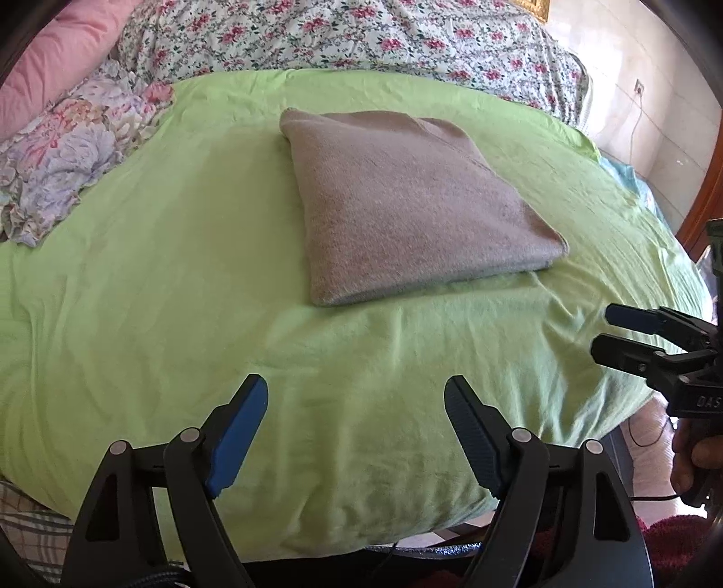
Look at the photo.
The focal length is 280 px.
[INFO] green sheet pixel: (180, 271)
